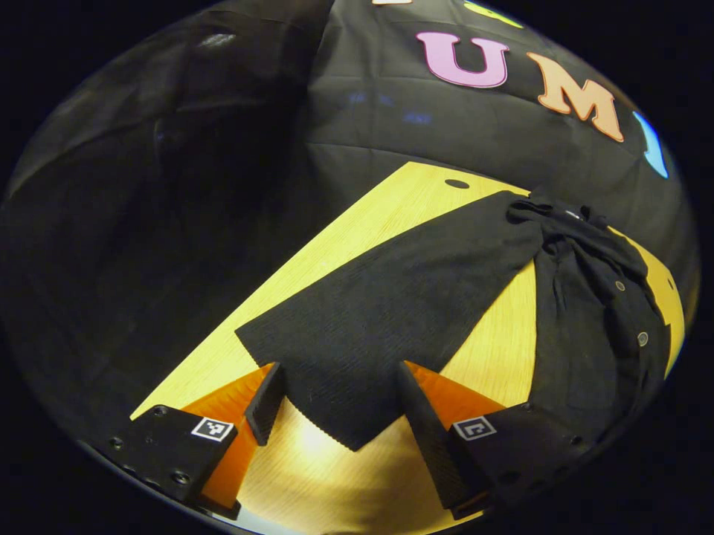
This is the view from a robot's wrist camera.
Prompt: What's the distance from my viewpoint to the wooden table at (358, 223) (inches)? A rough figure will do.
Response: about 10 inches

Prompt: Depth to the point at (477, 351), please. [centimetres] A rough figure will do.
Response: about 13 centimetres

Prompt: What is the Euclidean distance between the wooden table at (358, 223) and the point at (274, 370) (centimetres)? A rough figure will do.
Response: about 19 centimetres

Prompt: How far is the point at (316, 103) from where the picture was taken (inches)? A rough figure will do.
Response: about 24 inches

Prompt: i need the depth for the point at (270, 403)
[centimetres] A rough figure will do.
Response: about 9 centimetres

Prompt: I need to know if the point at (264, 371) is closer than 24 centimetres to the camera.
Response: yes

